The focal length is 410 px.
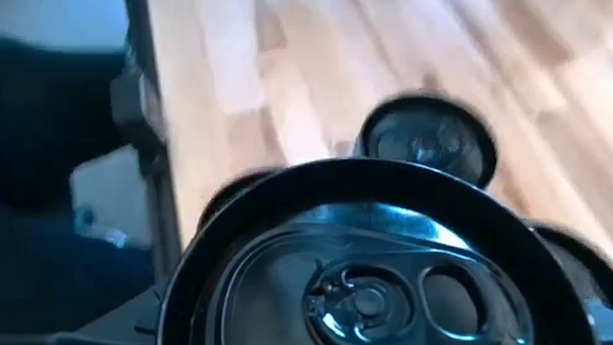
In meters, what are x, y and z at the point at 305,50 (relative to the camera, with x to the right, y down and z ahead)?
(-0.001, -0.122, 0.412)

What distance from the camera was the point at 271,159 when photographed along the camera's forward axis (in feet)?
1.13

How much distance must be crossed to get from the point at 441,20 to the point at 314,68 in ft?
0.49

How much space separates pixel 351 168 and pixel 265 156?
271 millimetres

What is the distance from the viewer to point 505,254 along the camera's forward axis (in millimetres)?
72

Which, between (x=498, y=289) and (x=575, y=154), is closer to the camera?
(x=498, y=289)

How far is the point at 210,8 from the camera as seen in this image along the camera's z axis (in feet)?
1.47

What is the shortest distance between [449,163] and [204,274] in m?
0.11

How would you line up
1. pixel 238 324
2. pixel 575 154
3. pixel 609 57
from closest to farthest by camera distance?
pixel 238 324 → pixel 575 154 → pixel 609 57

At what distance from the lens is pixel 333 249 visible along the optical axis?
7.0 cm

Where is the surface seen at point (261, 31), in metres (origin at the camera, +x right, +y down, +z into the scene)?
(-0.047, -0.146, 0.426)

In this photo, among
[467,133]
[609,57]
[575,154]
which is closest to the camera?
[467,133]

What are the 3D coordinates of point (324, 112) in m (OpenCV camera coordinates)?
(0.016, -0.054, 0.371)

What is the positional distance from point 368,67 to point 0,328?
1.445 ft

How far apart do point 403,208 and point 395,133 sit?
0.288 ft

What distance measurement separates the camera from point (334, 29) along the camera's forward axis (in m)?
0.43

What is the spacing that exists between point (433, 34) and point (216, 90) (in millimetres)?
228

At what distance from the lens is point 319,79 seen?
0.39 meters

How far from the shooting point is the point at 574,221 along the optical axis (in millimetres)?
314

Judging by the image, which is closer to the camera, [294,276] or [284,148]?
[294,276]

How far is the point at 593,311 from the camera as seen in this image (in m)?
0.07

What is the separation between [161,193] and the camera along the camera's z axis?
327 mm
